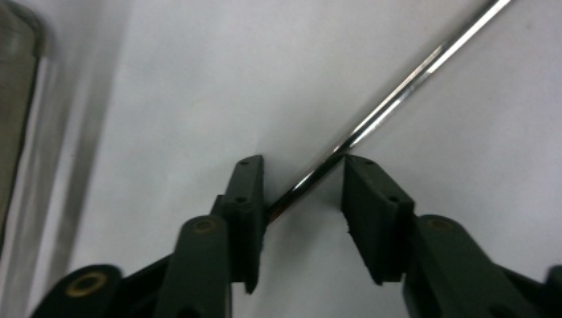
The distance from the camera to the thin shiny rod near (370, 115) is 105 millimeters.
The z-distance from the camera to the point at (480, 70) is 102 millimeters.
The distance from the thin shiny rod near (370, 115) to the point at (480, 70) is 42 millimeters.
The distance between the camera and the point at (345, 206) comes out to 104 millimeters.
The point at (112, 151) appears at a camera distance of 108 millimeters.
